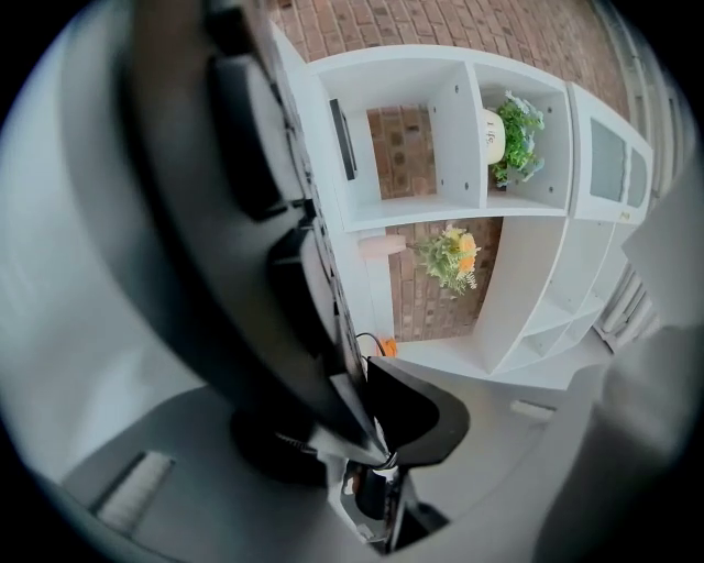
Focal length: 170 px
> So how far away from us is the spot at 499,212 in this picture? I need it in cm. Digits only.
22.8
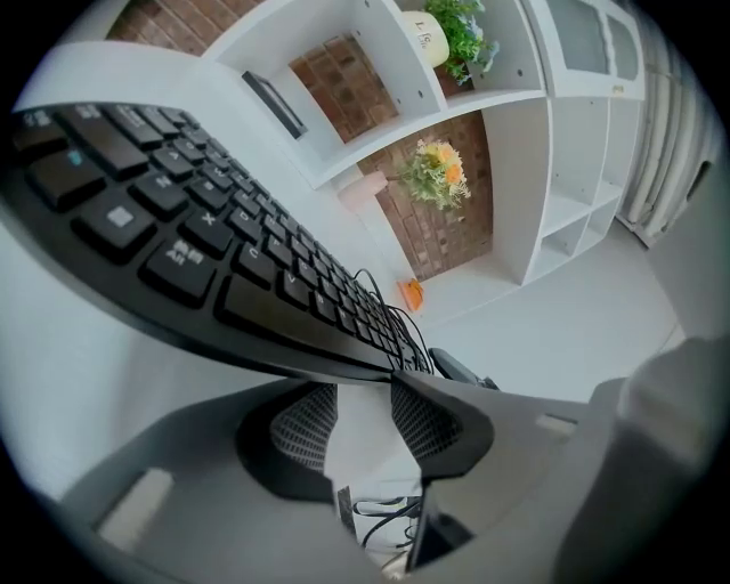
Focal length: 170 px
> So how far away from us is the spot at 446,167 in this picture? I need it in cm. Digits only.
27.2
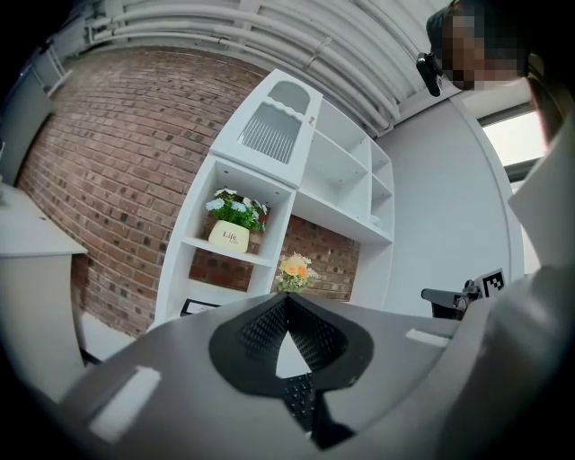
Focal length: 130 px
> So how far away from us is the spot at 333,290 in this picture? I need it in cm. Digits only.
88.1
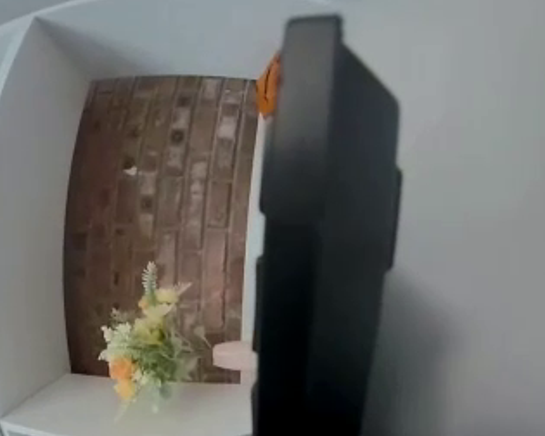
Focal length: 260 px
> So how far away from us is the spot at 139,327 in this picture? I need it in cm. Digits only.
36.0
